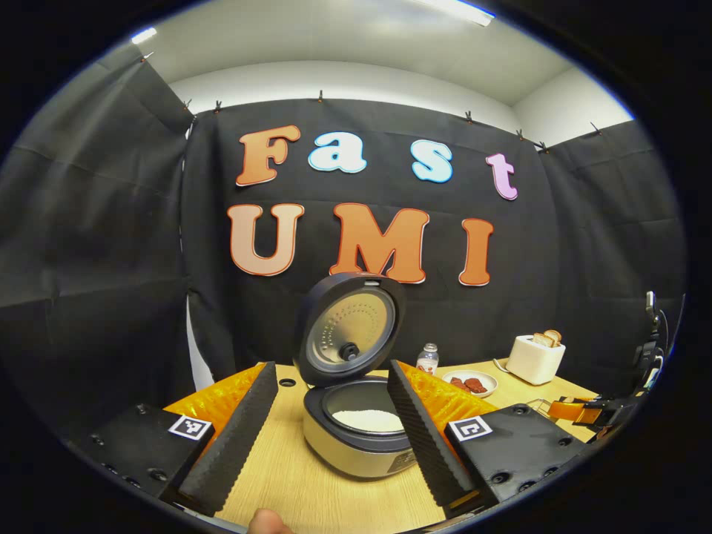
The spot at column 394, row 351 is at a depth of 34.6in.
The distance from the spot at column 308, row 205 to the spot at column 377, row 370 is 30.6in.
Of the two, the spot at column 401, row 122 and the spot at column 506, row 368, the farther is the spot at column 401, row 122.
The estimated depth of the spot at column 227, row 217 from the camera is 33.7in.
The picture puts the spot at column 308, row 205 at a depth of 33.2in.
